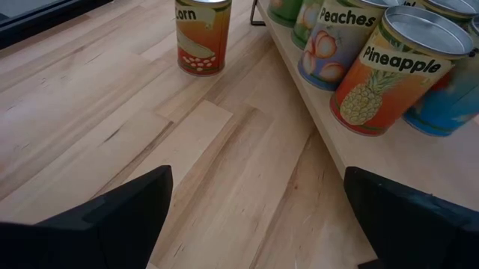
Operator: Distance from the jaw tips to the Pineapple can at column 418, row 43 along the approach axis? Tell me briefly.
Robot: About 0.089m along the axis.
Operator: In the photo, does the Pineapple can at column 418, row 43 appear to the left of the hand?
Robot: no
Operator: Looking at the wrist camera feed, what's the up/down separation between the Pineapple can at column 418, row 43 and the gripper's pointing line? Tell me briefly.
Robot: Looks like 0.060m up.
